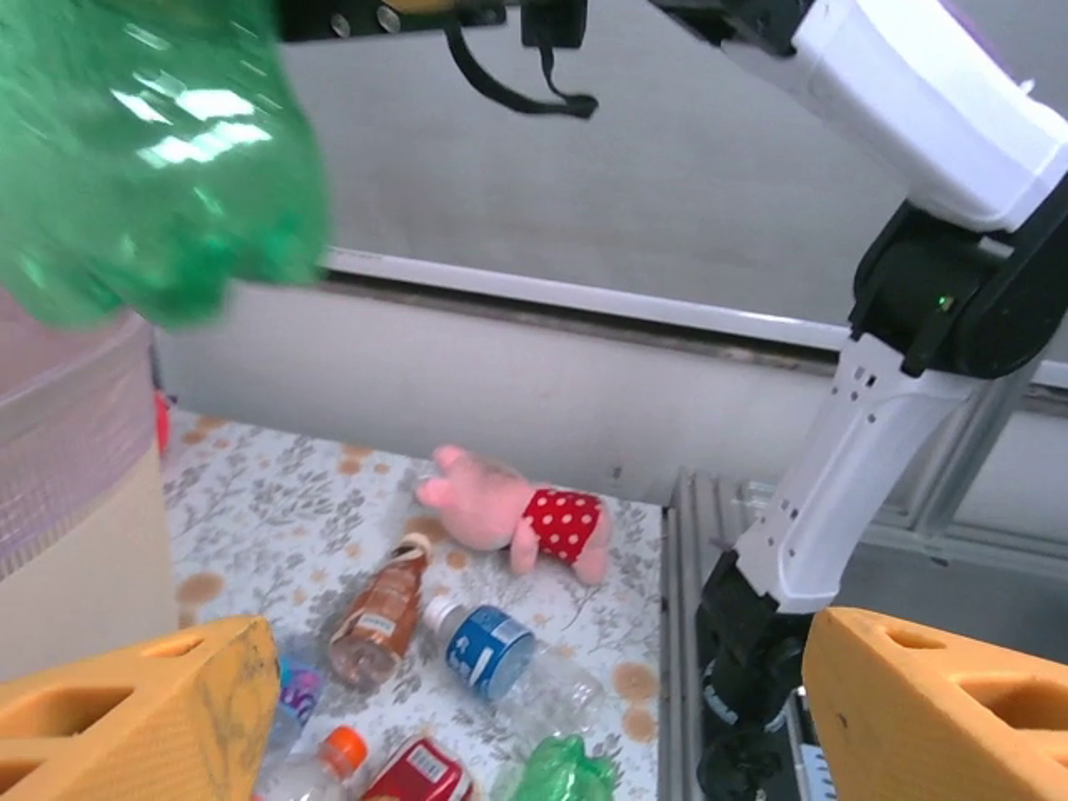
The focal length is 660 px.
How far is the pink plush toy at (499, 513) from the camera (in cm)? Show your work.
Real size ≈ 20.2 cm
Opposite edges: (418, 485), (609, 553)
Size in the image = √((609 − 418)² + (553 − 485)²) = 203 px
Depth = focal length × real size / size in the image = 660 × 20.2 / 203 = 65.7 cm
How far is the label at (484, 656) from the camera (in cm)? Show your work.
Real size ≈ 6.0 cm
Opposite edges: (467, 683), (511, 618)
Size in the image = √((511 − 467)² + (683 − 618)²) = 78 px
Depth = focal length × real size / size in the image = 660 × 6.0 / 78 = 50.8 cm
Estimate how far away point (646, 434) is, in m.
0.899
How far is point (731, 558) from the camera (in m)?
0.500
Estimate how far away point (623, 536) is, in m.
0.729
